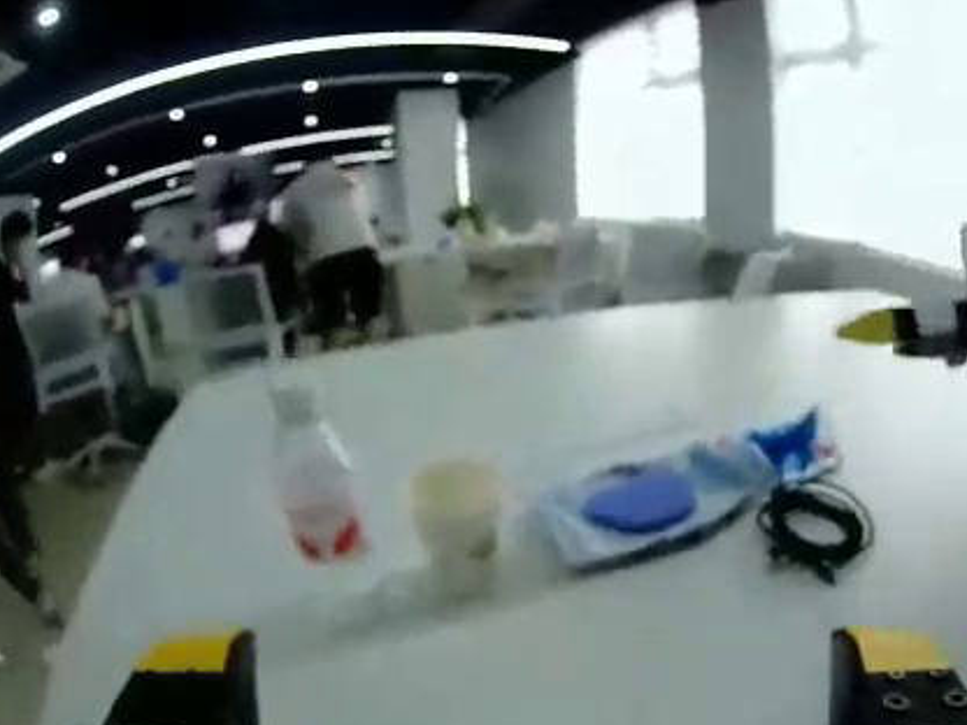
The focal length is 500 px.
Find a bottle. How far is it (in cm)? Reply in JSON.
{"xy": [312, 463], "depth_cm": 27.6}
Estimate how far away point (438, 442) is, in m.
0.579
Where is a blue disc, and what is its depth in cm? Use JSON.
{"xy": [638, 503], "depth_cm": 43.5}
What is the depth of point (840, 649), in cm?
8.7
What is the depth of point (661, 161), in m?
3.285
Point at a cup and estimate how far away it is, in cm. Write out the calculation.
Location: (456, 491)
Opposite edges: (455, 458), (455, 593)
Apparent size = 593 - 458 = 135 px
Real size ≈ 10.1 cm
Depth = focal length * real size / apparent size = 500 * 10.1 / 135 = 37.4 cm
